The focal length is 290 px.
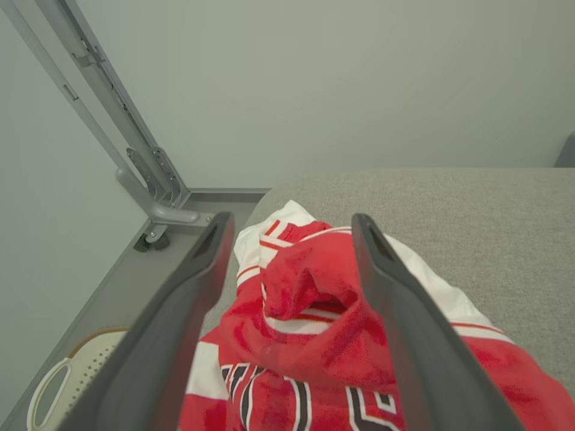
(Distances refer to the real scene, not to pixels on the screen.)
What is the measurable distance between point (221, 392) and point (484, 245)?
0.25 metres

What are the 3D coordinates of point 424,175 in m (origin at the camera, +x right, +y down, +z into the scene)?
(0.172, -0.051, 0.366)

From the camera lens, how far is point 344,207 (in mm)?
347

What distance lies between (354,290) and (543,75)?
2.000 feet

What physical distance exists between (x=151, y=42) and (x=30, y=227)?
458 mm

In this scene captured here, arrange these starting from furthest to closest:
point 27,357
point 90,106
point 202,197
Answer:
1. point 202,197
2. point 90,106
3. point 27,357

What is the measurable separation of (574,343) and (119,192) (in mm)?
884

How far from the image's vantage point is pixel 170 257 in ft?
2.89

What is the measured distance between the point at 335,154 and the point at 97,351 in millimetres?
658

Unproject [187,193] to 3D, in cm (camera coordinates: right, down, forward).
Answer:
(-33.5, -7.3, 97.2)

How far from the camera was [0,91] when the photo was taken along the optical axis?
0.49 meters

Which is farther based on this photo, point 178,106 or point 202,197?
point 202,197

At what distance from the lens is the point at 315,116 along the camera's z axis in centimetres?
64.9

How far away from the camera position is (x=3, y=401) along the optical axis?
54.1 centimetres

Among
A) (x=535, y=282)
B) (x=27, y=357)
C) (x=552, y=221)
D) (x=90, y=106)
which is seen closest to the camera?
(x=535, y=282)

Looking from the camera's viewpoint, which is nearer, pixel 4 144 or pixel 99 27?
pixel 4 144

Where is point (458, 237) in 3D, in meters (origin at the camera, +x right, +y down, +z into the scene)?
(0.162, 0.021, 0.279)

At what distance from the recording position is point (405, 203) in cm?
32.8

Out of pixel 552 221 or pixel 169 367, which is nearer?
pixel 169 367

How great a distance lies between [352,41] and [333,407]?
0.56 metres

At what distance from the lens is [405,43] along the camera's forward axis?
0.50 meters

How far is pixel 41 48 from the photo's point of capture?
54.2 cm

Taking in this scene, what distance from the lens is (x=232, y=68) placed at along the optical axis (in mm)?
612
